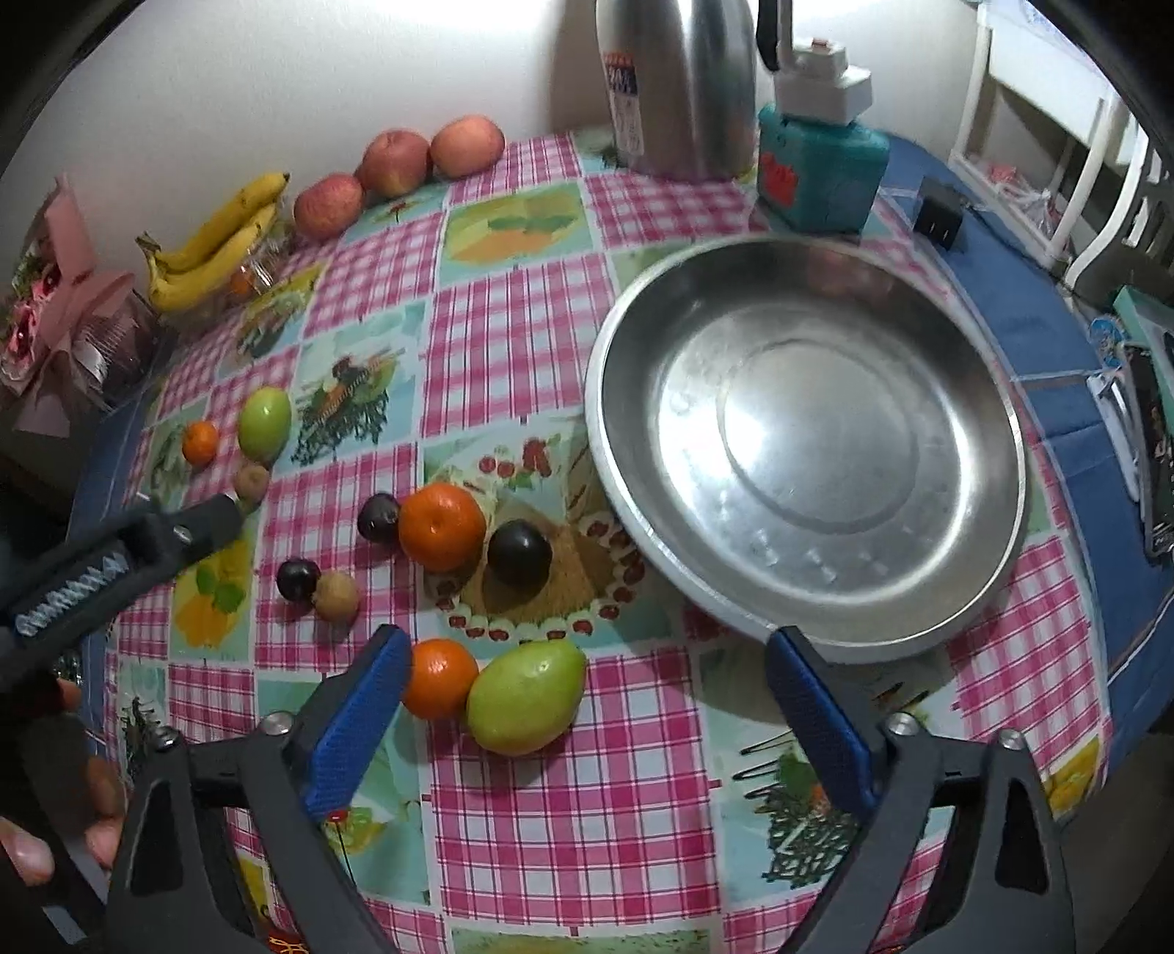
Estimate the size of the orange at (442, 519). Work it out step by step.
True span: about 3.9 cm
Opposite edges: (442, 483), (442, 572)
Apparent span = 572 - 483 = 89 px
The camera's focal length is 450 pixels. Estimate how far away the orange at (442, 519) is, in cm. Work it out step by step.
Depth = focal length * true span / apparent span = 450 * 3.9 / 89 = 19.7 cm
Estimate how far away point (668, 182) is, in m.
0.296
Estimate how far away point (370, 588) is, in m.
0.211
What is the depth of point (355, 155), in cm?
33.8
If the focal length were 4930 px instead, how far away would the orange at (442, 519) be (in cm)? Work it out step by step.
Depth = focal length * true span / apparent span = 4930 * 3.9 / 89 = 216.0 cm
